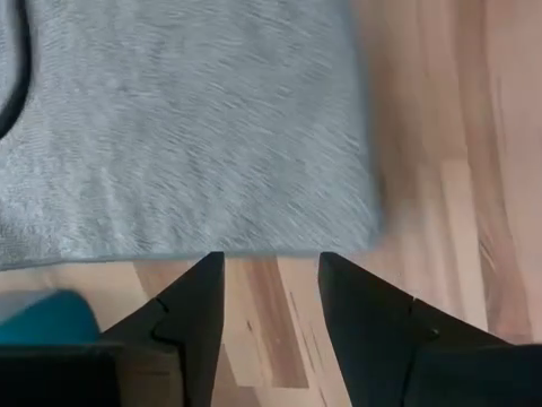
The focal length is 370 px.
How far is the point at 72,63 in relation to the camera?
7.19 inches

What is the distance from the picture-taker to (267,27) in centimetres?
15.4

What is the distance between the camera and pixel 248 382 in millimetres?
225

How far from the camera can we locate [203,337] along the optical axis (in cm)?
7.2

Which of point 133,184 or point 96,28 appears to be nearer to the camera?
point 96,28

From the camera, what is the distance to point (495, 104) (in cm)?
14.3

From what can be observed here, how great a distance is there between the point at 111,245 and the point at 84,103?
84 millimetres

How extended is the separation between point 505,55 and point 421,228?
73mm

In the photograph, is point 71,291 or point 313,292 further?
point 71,291

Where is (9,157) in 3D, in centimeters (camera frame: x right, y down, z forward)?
(-16.3, -2.9, 21.5)

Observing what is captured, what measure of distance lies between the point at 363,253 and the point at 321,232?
0.02m

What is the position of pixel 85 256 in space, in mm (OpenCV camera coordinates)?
(-118, 33, 222)

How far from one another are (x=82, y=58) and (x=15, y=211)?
4.69 inches

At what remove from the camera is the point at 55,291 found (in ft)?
0.77

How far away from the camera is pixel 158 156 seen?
188 millimetres

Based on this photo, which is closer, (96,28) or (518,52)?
(518,52)

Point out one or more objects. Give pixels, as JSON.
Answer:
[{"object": "dark cable", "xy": [10, 114]}]

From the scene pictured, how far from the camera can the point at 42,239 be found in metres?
0.23
